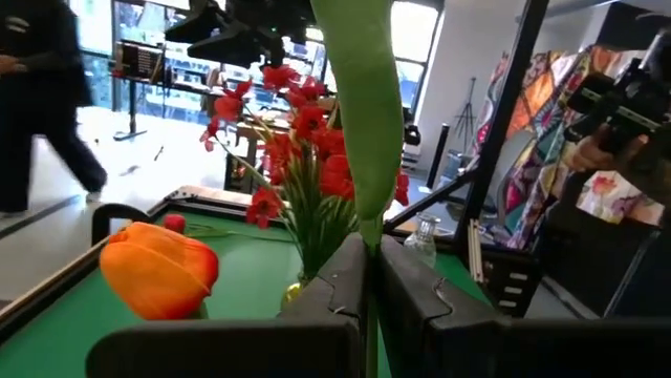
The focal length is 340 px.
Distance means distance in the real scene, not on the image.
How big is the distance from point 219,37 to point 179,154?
12.822ft

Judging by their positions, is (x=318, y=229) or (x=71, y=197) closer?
(x=318, y=229)

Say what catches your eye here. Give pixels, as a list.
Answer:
- broad leaf [356,105]

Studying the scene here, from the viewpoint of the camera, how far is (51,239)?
6.589ft

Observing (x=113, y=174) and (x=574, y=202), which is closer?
(x=574, y=202)

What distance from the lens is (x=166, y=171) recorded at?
3.394m

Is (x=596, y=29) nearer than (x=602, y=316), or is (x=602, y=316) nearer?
(x=602, y=316)

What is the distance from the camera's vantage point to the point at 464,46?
15.740 feet

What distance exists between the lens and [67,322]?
1.434 feet

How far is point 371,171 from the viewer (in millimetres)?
97

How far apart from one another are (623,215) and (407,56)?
144.64 inches

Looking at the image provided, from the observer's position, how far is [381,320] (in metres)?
0.092

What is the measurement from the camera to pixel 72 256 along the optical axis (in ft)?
6.234

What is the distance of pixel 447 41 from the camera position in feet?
15.776

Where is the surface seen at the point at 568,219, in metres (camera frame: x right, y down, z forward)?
(0.577, 0.070, 0.845)

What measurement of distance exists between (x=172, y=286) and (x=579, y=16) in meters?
4.805

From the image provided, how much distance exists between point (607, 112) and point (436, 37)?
493.2 centimetres

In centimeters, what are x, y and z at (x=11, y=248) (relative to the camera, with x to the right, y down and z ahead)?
(-181.7, 31.1, 186.2)
